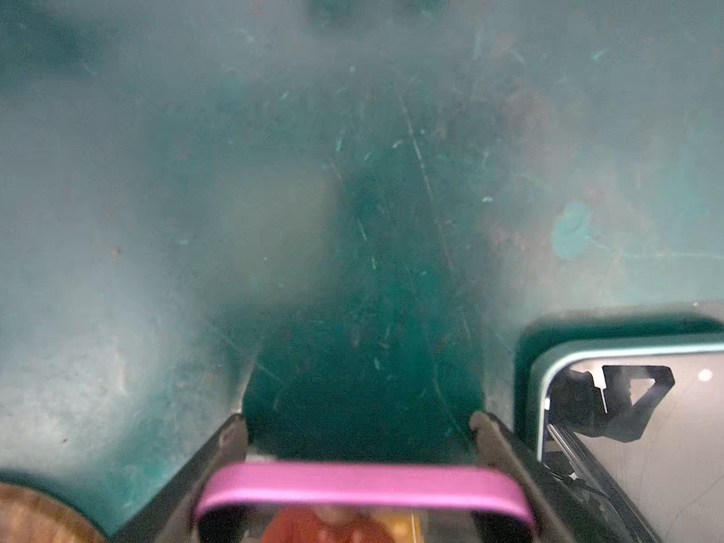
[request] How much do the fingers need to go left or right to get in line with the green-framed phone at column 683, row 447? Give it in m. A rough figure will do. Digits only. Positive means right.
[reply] 0.10
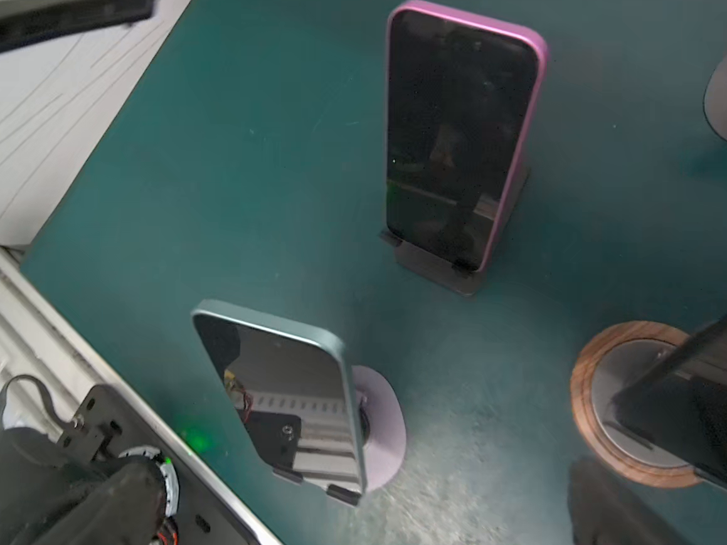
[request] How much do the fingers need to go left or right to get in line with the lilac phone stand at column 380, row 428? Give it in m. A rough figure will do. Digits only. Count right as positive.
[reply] 0.02
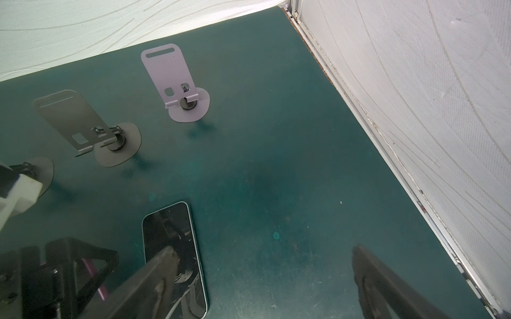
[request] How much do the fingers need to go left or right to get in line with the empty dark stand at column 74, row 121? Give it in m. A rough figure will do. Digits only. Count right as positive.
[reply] -0.27
